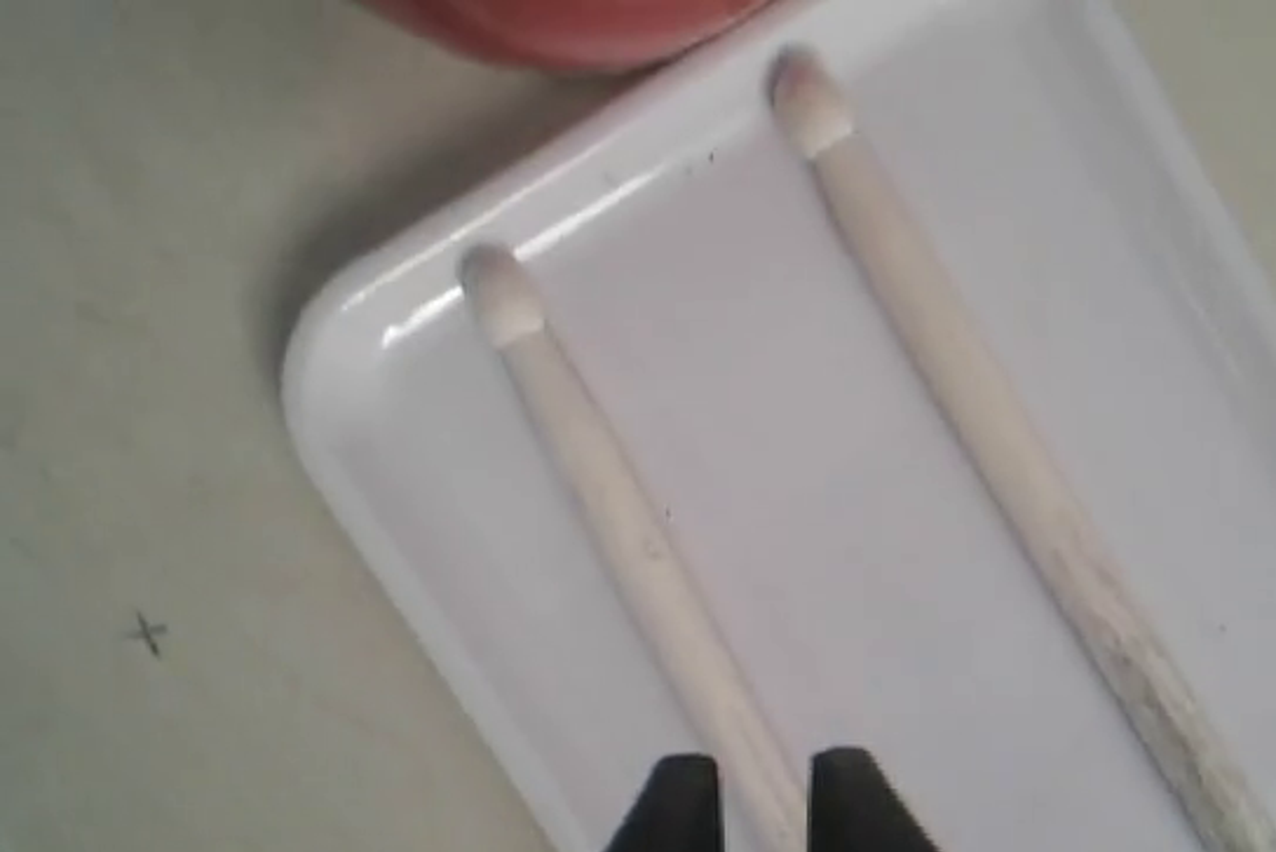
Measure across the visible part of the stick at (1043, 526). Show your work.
Real size ≈ 1.5 cm
Edge pixels: (1021, 540), (1079, 505)
Size in the image = √((1079 - 1021)² + (540 - 505)²) = 68 px
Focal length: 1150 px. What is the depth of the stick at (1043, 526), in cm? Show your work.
Distance = focal length × real size / size in the image = 1150 × 1.5 / 68 = 25.4 cm
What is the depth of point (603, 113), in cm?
23.8
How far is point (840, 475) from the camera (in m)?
0.258
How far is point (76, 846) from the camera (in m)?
0.255
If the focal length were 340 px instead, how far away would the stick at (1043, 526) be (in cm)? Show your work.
Distance = focal length × real size / size in the image = 340 × 1.5 / 68 = 7.5 cm
